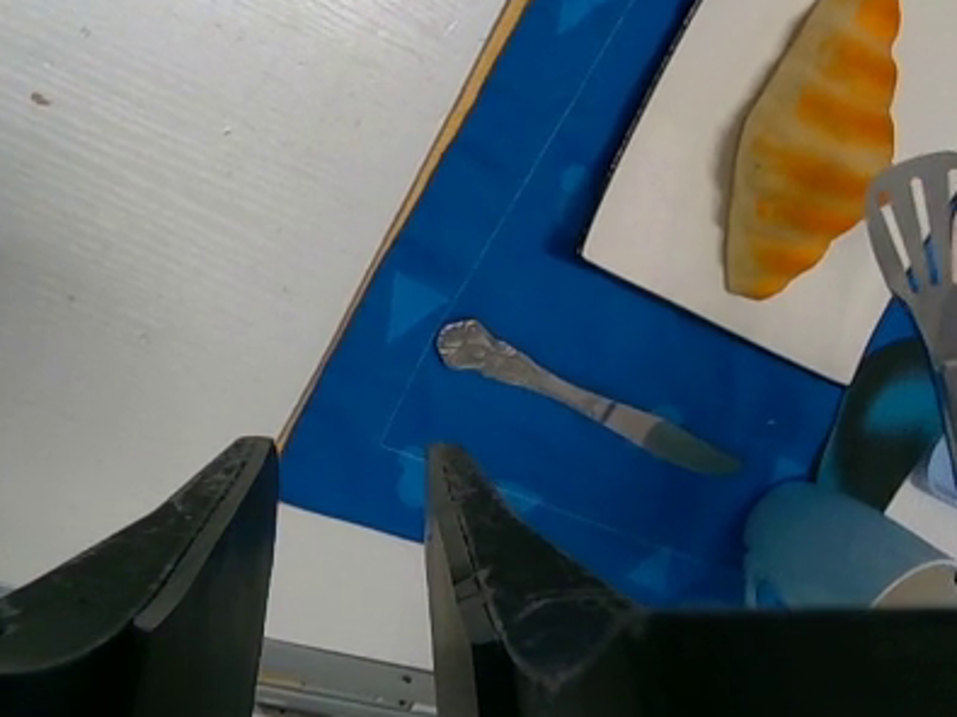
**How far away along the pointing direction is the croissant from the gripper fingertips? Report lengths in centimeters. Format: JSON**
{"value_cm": 26.9}

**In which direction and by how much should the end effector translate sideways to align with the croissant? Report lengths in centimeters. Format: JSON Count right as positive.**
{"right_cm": 19.8}

